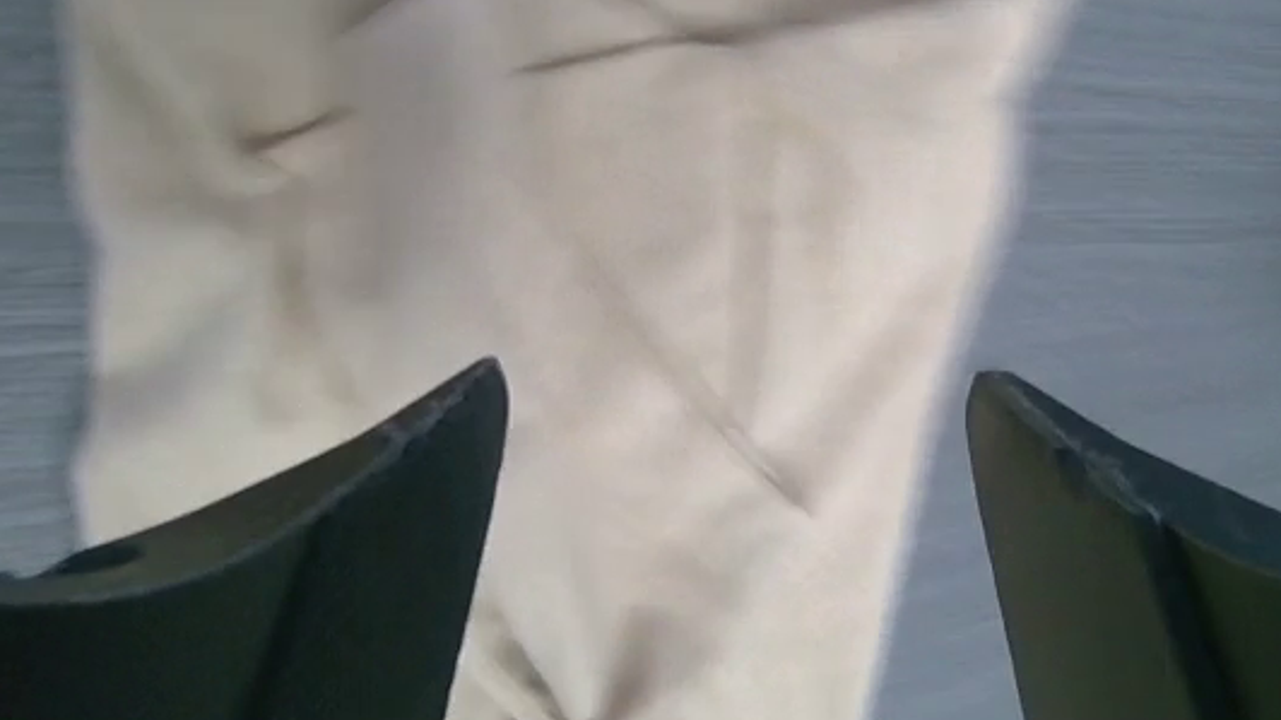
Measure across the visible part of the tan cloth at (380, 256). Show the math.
True size ~ 23.0 cm
Endpoints: (74, 174), (932, 406)
Size in the image = sqrt((932 - 74)**2 + (406 - 174)**2) = 889 px
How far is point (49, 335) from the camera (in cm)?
18.2
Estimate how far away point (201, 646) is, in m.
0.065
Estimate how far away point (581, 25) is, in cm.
22.0
